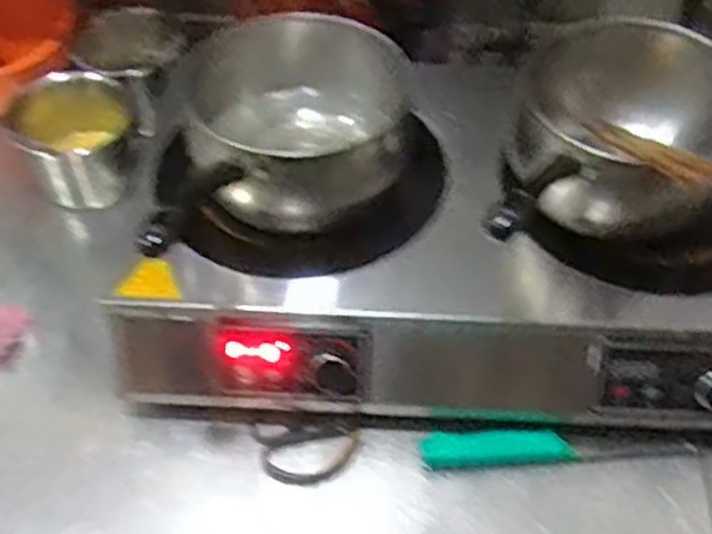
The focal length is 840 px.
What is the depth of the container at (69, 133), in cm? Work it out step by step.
Endpoints: (71, 71), (71, 212)
Physical span ~ 15.9 cm
Span in the image = 212 - 71 = 141 px
Depth = focal length * physical span / span in the image = 840 * 15.9 / 141 = 94.7 cm
